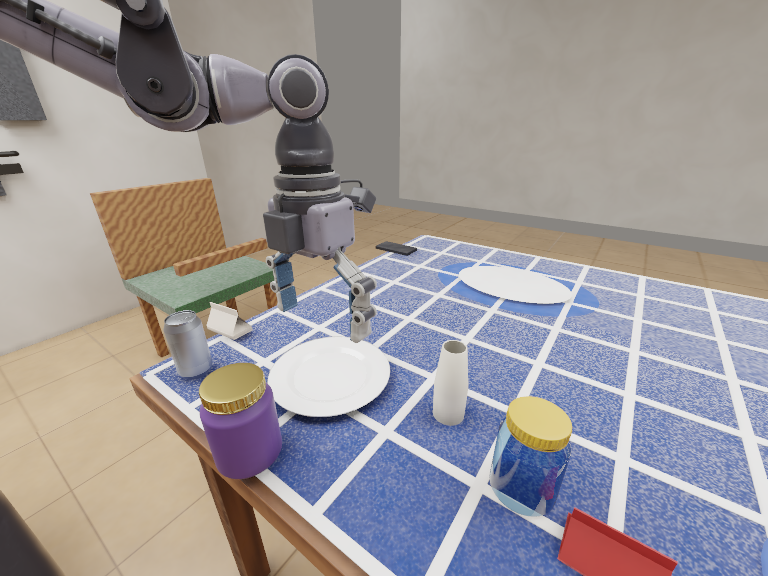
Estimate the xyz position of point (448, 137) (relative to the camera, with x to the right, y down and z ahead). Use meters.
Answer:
(0.939, -2.190, 5.011)

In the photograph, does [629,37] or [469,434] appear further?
[629,37]

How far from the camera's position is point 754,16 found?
3040 millimetres

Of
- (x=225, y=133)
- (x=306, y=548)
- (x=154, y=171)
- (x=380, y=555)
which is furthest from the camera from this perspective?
(x=225, y=133)

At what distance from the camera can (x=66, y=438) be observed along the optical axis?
143.5 cm

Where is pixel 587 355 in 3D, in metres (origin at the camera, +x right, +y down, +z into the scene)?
(0.408, 0.135, 0.691)

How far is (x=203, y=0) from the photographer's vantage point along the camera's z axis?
2737 millimetres

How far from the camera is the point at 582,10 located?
3.681 meters

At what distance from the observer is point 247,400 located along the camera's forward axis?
41.5 cm

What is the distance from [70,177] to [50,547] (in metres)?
1.895

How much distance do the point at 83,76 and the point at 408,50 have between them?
568.3cm

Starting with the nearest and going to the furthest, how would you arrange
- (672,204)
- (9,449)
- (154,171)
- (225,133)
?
1. (9,449)
2. (154,171)
3. (225,133)
4. (672,204)

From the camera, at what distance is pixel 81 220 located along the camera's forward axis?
6.857ft

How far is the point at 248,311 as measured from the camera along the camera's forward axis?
2389 millimetres

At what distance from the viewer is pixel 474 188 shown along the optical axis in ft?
16.588

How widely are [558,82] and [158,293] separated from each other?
4.618m

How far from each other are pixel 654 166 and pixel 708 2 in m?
1.430

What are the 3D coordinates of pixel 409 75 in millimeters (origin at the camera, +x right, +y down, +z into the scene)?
(372, -3098, 5019)

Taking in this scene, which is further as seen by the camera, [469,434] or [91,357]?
[91,357]

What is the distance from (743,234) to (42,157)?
5856mm

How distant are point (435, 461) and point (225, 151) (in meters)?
3.447

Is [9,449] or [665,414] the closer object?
[665,414]

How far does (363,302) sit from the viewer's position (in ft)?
1.131
